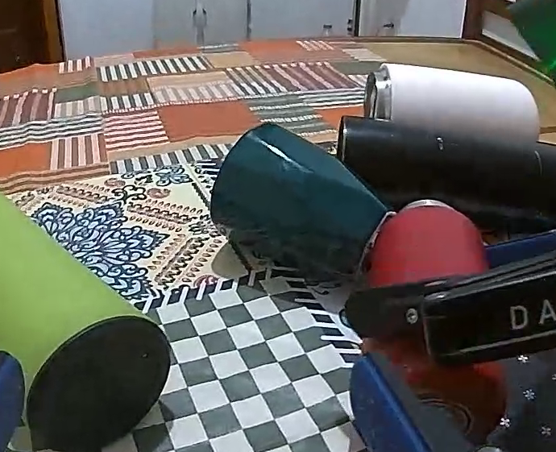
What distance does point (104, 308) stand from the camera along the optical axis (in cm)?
17.0

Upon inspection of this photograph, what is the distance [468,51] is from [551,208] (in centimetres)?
150.5

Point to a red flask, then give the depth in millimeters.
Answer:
[426,247], 214 millimeters

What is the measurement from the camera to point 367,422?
115 mm

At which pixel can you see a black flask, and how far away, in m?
(470, 171), 0.302 m

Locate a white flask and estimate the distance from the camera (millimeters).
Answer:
(458, 94), 349 millimeters

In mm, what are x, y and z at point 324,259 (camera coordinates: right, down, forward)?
(25, 17, 261)

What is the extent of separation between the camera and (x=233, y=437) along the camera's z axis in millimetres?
195

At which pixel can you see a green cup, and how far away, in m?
[43, 312], 0.163 m

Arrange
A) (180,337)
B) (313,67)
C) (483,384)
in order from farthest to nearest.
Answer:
(313,67) > (180,337) > (483,384)

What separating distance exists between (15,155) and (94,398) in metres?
0.75

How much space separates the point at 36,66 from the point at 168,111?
55.8 centimetres

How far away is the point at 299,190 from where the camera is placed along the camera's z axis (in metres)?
0.26

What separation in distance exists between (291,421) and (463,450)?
0.422 feet

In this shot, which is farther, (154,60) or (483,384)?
(154,60)

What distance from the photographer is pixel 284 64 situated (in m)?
1.25

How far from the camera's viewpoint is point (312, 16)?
2.32m

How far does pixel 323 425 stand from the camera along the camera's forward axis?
0.20 m

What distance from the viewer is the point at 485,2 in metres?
1.62

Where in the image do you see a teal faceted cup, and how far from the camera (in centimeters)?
[289, 207], 25.7 centimeters

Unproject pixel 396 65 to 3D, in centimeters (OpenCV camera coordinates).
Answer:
(9.6, -12.3, 36.5)

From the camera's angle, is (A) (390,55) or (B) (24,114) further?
(A) (390,55)
